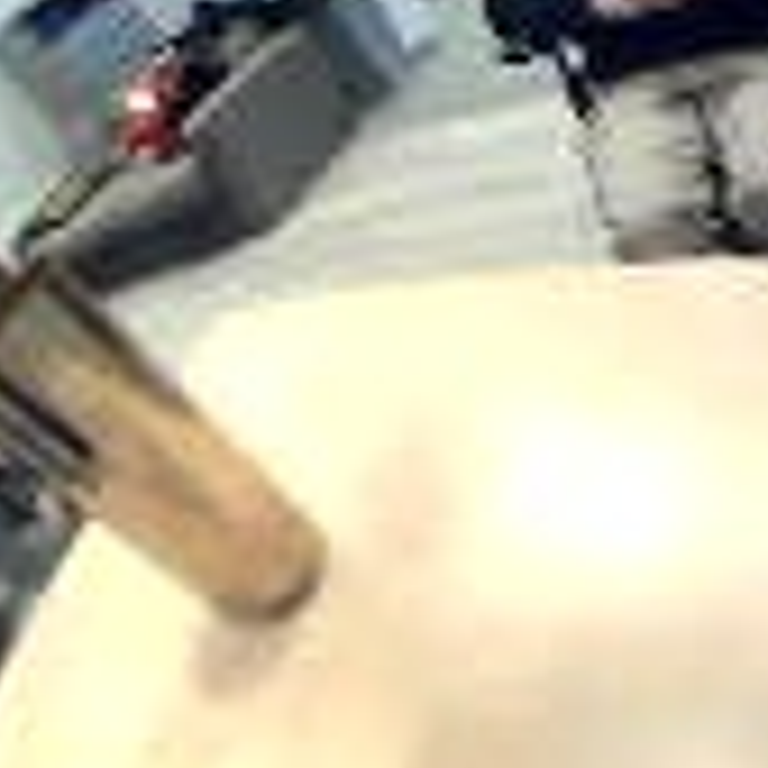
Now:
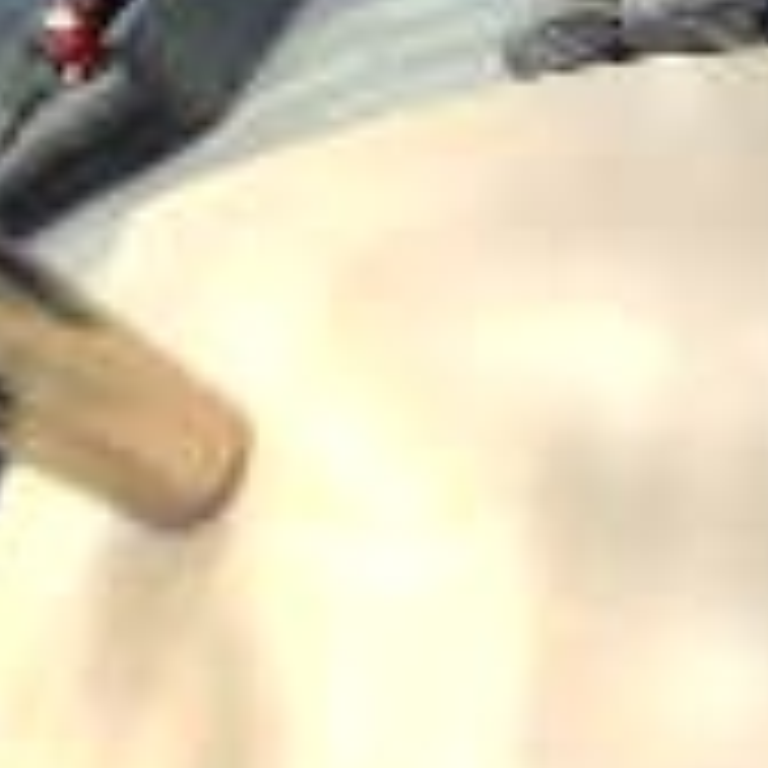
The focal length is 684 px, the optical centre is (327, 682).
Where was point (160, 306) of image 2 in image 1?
[251, 417]
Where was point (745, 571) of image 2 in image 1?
[736, 717]
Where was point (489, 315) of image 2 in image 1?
[543, 477]
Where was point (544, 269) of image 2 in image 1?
[593, 443]
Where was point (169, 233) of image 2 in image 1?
[254, 346]
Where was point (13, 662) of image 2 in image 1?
[69, 720]
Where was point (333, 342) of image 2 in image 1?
[404, 479]
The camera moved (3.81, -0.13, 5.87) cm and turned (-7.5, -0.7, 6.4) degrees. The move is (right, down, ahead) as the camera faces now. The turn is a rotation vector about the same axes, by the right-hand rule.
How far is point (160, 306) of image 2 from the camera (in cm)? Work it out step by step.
Same point in image 1: (251, 417)
Lens distortion: too large to triangulate
Depth by eye ~ 56.7 cm
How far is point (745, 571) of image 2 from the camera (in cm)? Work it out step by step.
Same point in image 1: (736, 717)
Lens distortion: too large to triangulate
Depth by eye ~ 24.1 cm
